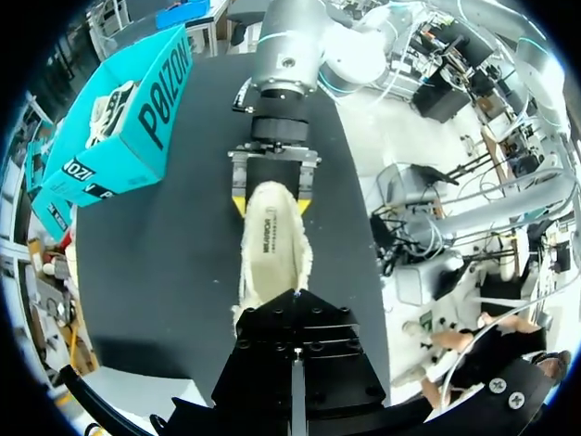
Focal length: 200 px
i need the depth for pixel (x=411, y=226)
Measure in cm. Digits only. 95.5
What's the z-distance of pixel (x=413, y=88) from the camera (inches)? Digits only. 53.2
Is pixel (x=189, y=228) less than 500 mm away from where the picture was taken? Yes
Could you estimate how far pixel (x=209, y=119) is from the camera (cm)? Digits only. 34.8
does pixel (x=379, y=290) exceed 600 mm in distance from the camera No
